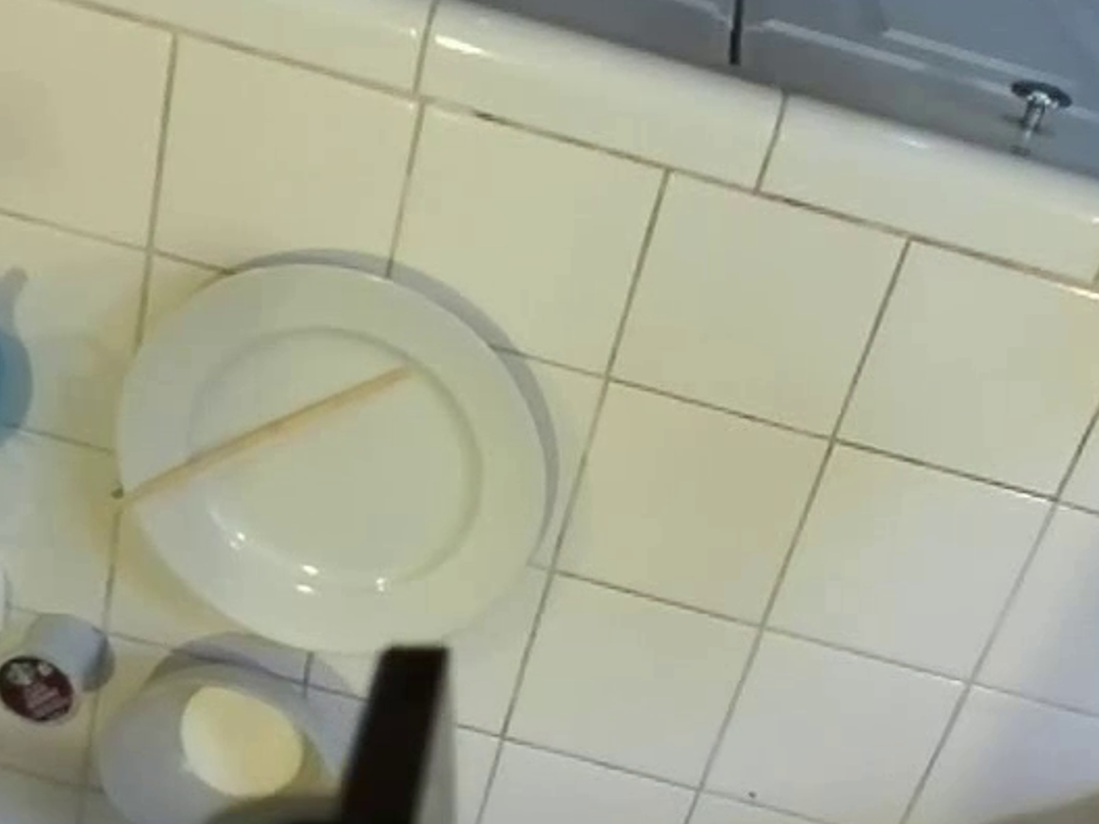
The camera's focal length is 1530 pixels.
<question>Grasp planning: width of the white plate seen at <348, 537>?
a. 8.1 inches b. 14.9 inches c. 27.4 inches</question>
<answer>a</answer>
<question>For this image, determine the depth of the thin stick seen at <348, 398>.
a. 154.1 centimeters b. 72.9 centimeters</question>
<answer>b</answer>
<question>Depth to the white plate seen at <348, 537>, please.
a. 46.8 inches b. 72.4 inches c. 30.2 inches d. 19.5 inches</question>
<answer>c</answer>
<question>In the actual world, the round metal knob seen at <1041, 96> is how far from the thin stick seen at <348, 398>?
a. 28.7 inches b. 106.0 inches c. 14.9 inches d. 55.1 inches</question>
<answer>c</answer>
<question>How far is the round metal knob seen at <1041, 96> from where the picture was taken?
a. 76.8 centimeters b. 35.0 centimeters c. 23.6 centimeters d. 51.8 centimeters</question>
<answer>a</answer>
